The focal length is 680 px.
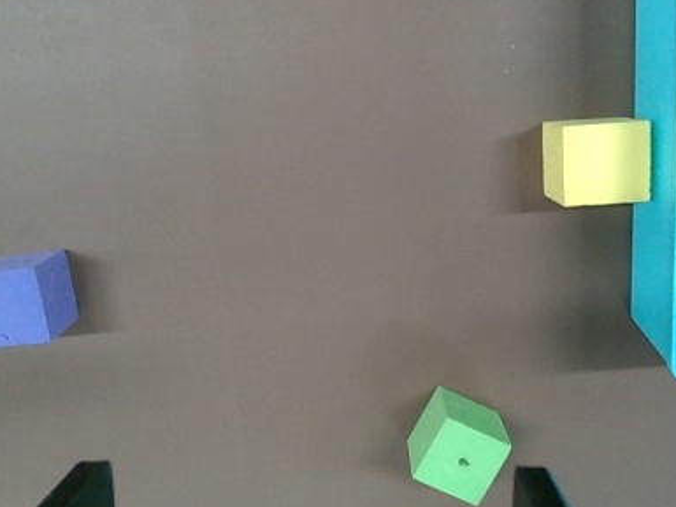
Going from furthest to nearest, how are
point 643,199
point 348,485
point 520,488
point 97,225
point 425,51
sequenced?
1. point 348,485
2. point 97,225
3. point 425,51
4. point 643,199
5. point 520,488

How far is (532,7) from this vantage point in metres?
0.513

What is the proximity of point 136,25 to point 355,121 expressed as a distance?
0.186m

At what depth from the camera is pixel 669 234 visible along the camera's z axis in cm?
46.5

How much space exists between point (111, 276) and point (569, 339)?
39.2 cm

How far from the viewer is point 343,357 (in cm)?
58.7

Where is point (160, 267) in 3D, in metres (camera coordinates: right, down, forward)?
(-0.147, 0.011, 0.573)

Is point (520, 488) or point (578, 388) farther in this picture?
point (578, 388)

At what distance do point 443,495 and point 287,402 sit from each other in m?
0.166

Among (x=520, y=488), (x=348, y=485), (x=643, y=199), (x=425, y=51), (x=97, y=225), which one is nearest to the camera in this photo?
(x=520, y=488)

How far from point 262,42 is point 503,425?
38.2 centimetres

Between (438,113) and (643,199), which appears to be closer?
(643,199)

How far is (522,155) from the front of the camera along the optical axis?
54.0 centimetres

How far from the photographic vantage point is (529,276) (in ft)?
1.850

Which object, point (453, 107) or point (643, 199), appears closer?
point (643, 199)

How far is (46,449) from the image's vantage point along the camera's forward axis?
0.618 metres

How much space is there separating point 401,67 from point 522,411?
313 mm

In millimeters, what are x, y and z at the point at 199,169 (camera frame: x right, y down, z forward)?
(-112, -68, 552)

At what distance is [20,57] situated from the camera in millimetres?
536

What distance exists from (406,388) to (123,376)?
24.5 cm

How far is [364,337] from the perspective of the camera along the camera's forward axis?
0.582 meters

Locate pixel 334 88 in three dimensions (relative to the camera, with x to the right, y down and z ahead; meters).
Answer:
(-0.002, -0.130, 0.533)

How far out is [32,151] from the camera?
0.554 m
